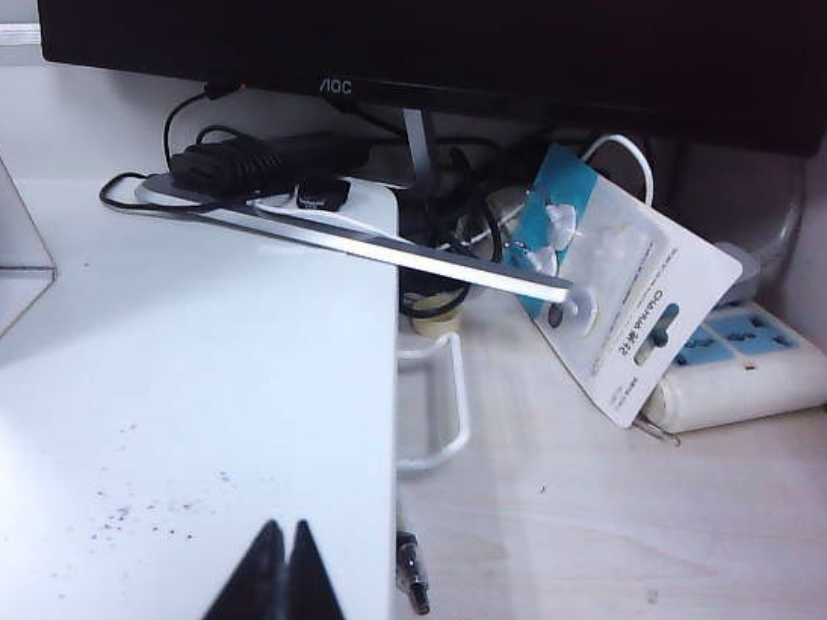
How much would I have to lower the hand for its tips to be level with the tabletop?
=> Roughly 11.3 centimeters
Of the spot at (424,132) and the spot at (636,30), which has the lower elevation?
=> The spot at (424,132)
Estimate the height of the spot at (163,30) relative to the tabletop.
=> Roughly 11.2 centimeters
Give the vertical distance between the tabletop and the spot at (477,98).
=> Roughly 8.3 centimeters
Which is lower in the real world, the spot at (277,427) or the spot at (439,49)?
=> The spot at (277,427)
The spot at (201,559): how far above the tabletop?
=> Roughly 0.0 centimeters
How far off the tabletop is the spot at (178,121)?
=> Roughly 2.5 centimeters
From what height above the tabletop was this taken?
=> Roughly 18.9 centimeters
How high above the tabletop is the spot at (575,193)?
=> Roughly 2.4 centimeters
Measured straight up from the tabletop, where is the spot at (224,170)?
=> Roughly 3.0 centimeters
